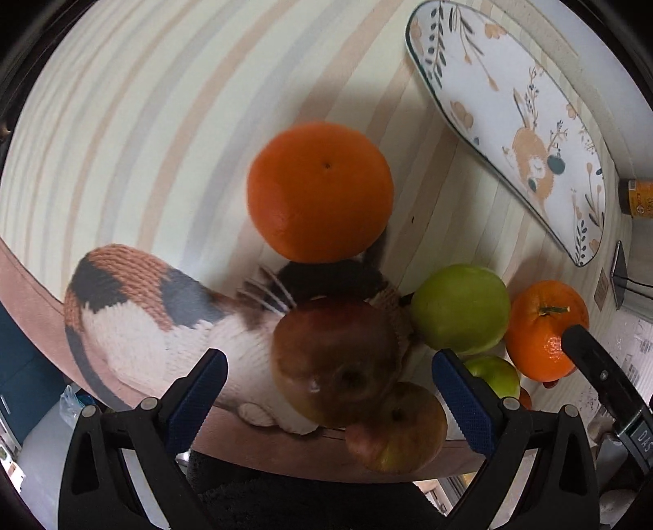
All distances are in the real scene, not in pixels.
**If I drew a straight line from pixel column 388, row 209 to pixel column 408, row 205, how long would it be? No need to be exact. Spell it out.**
Two inches.

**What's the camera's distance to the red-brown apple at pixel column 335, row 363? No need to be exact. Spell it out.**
Four inches.

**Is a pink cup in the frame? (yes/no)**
No.

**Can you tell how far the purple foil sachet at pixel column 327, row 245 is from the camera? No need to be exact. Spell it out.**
Can't see any purple foil sachet.

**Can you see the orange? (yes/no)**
Yes.

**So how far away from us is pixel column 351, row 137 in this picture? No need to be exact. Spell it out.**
Three inches.

